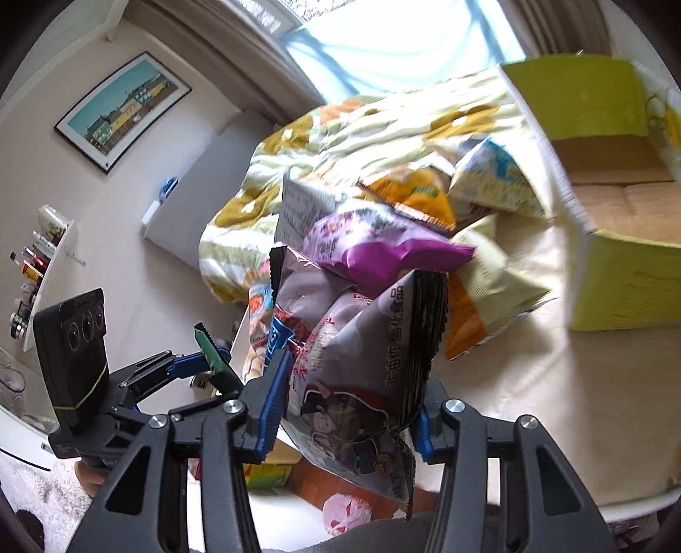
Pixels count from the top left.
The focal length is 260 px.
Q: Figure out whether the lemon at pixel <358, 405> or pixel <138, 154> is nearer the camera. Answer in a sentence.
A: I can't find the lemon in this picture.
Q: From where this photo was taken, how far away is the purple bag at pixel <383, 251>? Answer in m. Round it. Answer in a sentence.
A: That's 0.17 m.
